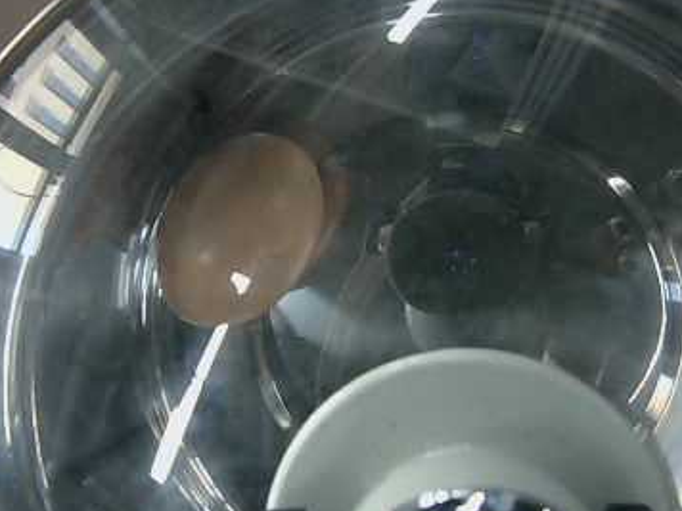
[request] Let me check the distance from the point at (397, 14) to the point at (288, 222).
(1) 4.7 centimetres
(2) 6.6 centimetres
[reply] 2
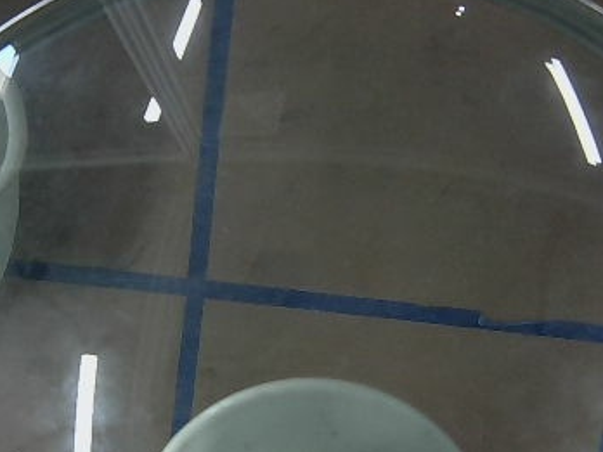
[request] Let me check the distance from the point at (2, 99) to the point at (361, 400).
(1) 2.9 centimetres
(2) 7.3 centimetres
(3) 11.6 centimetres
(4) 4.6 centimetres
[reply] 3
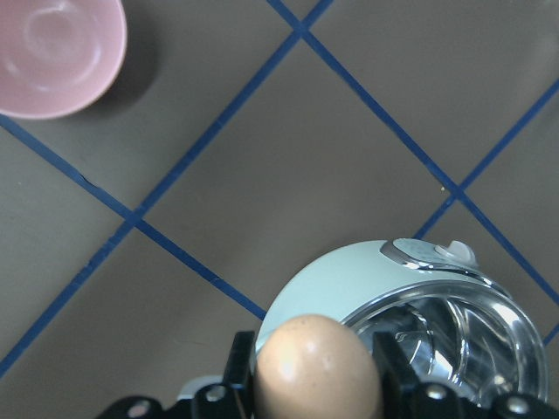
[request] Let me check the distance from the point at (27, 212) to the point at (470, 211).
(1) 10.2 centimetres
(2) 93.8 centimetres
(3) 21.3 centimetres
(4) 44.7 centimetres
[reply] 4
